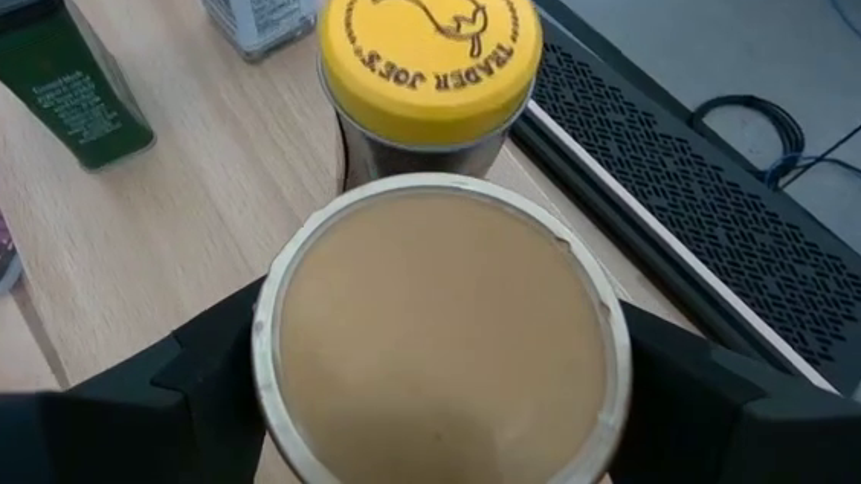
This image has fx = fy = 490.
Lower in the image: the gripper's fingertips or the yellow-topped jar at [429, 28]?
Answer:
the gripper's fingertips
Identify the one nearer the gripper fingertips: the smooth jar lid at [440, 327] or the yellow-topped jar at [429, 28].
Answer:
smooth jar lid
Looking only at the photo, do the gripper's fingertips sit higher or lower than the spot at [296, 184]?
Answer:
lower
